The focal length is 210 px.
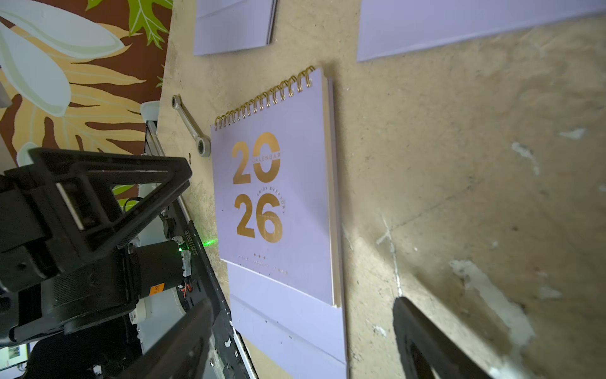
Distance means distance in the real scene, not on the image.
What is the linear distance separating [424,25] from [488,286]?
4.42 inches

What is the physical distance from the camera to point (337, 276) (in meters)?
0.135

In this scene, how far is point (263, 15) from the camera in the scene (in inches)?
6.83

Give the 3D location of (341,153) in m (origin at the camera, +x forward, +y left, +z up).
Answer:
(0.138, -0.026, 0.021)

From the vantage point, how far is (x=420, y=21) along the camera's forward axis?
100mm

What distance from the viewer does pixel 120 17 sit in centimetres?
33.9

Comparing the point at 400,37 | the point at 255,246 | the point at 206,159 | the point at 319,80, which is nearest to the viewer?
the point at 400,37

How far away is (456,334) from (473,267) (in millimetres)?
32

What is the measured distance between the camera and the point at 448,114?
0.316 ft

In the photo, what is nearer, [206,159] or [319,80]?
[319,80]

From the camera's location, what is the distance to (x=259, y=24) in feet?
0.582

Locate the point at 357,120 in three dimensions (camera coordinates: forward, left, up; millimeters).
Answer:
(128, -34, 38)

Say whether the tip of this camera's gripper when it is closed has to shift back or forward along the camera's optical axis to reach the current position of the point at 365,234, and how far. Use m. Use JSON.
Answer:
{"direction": "forward", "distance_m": 0.033}

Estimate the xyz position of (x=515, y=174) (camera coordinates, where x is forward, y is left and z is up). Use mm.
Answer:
(83, -84, 5)

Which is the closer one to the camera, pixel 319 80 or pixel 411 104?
pixel 411 104

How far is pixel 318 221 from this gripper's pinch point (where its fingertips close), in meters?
0.052

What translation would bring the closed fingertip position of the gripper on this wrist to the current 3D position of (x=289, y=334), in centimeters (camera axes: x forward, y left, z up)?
(8.0, 1.0, -6.1)

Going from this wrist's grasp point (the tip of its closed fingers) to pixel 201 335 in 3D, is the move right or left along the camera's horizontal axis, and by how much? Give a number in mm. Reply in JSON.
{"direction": "left", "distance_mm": 41}

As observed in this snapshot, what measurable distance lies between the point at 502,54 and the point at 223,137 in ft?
0.667

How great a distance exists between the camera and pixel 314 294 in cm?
14.3

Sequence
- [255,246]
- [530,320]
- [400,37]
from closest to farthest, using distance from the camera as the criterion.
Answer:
[530,320]
[400,37]
[255,246]

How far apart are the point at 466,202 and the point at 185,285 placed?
0.340 metres

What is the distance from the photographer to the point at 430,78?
10.1cm

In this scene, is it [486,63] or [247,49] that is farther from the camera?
[247,49]

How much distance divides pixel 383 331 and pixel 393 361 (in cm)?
1.5

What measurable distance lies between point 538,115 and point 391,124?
5.4 cm

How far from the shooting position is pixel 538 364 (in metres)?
0.082
